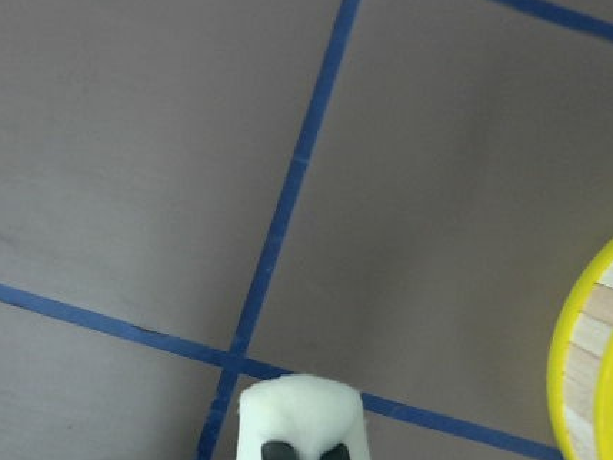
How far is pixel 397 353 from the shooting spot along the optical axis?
15.26 inches

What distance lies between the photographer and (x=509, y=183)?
0.385 meters

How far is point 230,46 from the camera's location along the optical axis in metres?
0.361

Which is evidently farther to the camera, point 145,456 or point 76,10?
point 145,456

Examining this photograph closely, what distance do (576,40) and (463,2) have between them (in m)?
0.067

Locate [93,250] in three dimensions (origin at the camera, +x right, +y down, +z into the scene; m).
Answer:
(-0.120, 0.012, 0.364)

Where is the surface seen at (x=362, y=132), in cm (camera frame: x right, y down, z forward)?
(3.1, -5.4, 37.3)

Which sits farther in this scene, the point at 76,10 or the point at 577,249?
the point at 577,249

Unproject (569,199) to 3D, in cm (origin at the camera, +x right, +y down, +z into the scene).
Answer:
(14.9, -1.7, 38.9)

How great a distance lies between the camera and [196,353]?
1.231ft

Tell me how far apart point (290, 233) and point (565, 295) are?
163 mm

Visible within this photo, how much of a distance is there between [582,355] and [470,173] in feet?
0.375

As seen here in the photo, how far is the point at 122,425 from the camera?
0.375 meters

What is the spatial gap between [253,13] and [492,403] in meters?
0.262

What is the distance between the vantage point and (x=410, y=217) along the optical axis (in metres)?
0.381

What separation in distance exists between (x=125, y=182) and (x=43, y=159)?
0.046 m

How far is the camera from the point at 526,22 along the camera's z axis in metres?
0.376

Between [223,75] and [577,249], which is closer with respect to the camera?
[223,75]

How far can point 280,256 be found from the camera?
375 millimetres

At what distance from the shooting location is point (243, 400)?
0.179 metres

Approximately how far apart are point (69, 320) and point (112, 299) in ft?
0.090
